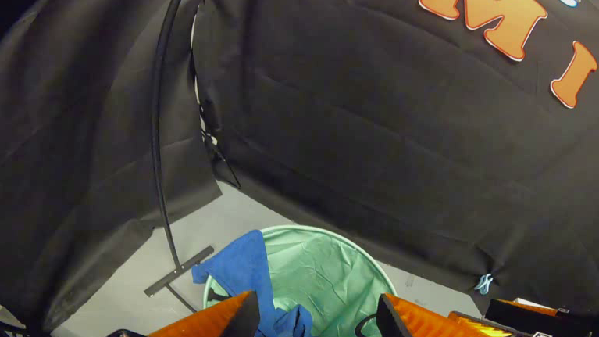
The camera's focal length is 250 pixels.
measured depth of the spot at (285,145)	945 mm
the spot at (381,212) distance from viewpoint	964 mm
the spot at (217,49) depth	757 mm
